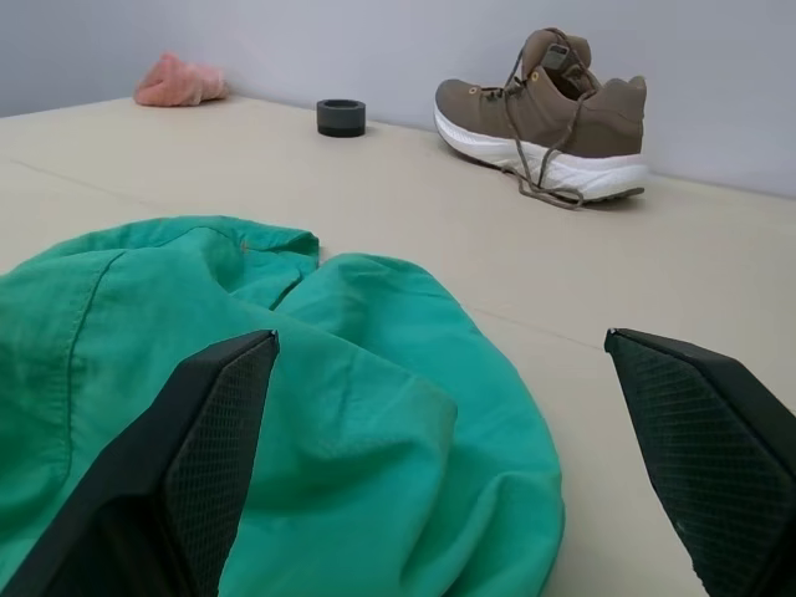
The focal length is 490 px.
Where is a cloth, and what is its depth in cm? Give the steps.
Location: (175, 83)
Endpoints: (143, 80), (224, 80)
Apparent size = 224 − 143 = 81 px
Physical size ≈ 11.3 cm
Distance = focal length × physical size / apparent size = 490 × 11.3 / 81 = 68.4 cm
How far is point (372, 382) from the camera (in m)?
0.161
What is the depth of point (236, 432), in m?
0.080
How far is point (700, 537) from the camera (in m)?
0.073
